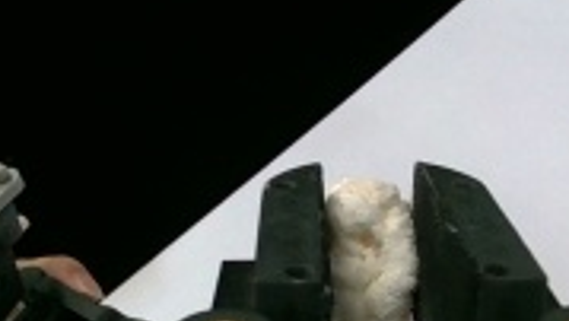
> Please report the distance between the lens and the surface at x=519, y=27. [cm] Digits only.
44.2
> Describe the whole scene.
A dark gripper reaches in from the bottom of the photo, with a lumpy, fluffy-looking off-white object between its jaws. Behind it is a plain pale surface with a diagonal edge, and the area beyond that edge is black. Part of some other equipment and a skin-toned shape show at the lower left.
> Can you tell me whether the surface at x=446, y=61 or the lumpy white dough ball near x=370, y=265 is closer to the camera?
lumpy white dough ball near x=370, y=265
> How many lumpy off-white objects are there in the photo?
There is one lumpy off-white object.
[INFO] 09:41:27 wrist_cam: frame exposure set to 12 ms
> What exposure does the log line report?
12 ms
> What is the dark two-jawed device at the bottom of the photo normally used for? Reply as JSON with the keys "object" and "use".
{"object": "gripper", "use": "grasping and holding objects"}
